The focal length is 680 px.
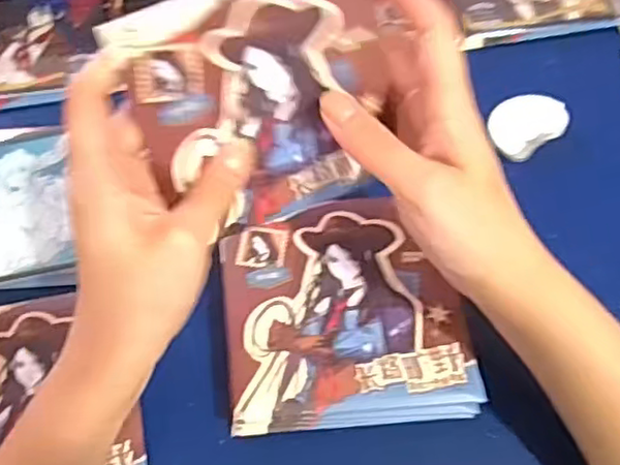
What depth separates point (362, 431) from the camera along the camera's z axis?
34.5 cm

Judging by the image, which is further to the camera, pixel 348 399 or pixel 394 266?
pixel 394 266

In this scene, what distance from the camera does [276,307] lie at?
0.348 m

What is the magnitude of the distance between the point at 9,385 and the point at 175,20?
211 millimetres

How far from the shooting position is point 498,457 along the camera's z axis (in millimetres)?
343

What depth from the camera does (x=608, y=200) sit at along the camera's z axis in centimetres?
42.5

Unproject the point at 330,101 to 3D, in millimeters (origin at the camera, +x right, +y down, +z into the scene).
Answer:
(8, -57, 300)

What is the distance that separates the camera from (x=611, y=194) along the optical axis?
0.427 metres

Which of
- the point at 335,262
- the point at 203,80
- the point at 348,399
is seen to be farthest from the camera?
the point at 335,262

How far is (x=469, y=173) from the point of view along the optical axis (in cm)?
29.1

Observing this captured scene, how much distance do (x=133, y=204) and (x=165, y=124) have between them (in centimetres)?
4.0

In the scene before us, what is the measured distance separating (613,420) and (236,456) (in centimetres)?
17.1

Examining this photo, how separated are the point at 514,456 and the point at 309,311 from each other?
4.76 inches

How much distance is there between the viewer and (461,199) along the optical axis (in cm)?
28.8

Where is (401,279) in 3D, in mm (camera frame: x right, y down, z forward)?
(46, 25, 360)

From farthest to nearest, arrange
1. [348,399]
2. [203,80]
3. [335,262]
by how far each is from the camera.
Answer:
[335,262]
[348,399]
[203,80]

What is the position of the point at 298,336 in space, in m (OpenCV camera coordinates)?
(-0.007, 0.052, 0.341)

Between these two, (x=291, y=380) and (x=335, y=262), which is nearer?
(x=291, y=380)

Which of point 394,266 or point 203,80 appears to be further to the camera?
point 394,266

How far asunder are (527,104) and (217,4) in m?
0.246

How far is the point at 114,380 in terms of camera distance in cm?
27.5

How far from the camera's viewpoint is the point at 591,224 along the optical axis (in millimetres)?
422

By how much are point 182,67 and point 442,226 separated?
127 mm
